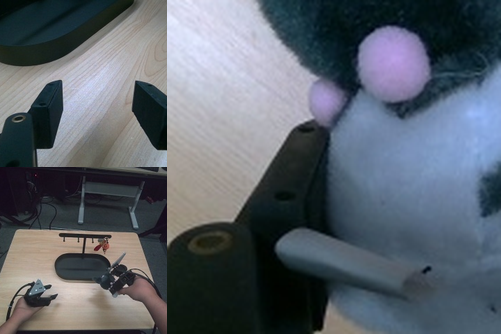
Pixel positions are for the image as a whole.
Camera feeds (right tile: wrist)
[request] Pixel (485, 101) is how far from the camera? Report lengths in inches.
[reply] ~2 in
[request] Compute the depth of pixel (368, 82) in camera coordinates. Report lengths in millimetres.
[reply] ~62 mm
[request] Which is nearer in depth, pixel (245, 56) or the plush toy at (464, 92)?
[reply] the plush toy at (464, 92)
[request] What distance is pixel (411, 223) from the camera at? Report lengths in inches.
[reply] ~3 in
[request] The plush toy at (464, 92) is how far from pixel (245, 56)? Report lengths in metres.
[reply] ~0.16 m
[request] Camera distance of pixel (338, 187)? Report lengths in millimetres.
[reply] ~80 mm
